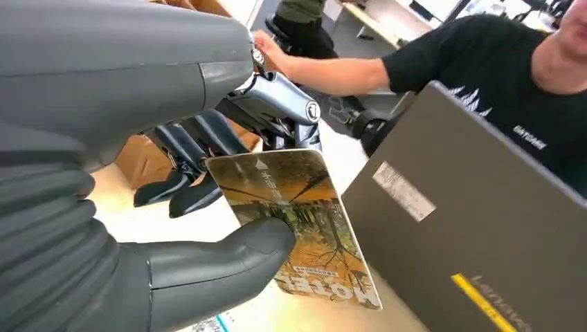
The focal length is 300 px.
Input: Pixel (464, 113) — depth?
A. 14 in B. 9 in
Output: B. 9 in
